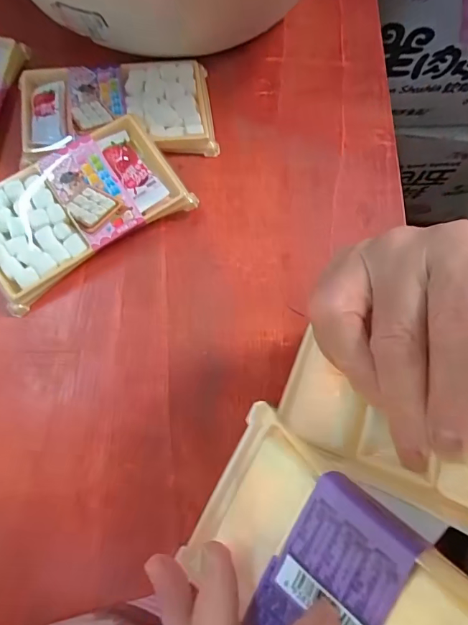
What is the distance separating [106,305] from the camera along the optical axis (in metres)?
0.270

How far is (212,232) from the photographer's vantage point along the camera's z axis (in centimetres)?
29.1

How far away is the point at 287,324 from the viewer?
0.275m

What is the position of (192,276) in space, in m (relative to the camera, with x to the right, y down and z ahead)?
(-0.028, -0.023, 0.281)

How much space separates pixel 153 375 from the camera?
0.261m

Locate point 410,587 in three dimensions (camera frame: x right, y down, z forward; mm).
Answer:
(50, 78, 121)

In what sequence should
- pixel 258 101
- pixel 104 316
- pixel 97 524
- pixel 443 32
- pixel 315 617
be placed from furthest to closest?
pixel 443 32 > pixel 258 101 > pixel 104 316 > pixel 97 524 > pixel 315 617

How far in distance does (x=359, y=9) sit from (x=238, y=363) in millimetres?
309

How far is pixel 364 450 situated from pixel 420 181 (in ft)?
2.814

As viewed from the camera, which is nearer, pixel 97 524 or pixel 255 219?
pixel 97 524

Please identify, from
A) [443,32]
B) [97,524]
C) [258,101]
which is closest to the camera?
[97,524]

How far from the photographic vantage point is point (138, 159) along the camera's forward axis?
0.274 meters

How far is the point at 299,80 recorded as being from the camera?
32.9 cm

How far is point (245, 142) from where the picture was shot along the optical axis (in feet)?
1.009

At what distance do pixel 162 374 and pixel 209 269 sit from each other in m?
0.075

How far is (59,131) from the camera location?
0.954 ft

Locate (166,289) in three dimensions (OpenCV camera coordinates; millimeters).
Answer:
(-44, -15, 278)

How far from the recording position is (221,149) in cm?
30.4

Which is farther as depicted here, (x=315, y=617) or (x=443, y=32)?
(x=443, y=32)

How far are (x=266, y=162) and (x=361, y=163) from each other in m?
0.072

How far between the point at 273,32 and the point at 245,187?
0.133 metres

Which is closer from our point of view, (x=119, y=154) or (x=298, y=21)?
(x=119, y=154)

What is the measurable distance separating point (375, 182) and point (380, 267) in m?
0.172
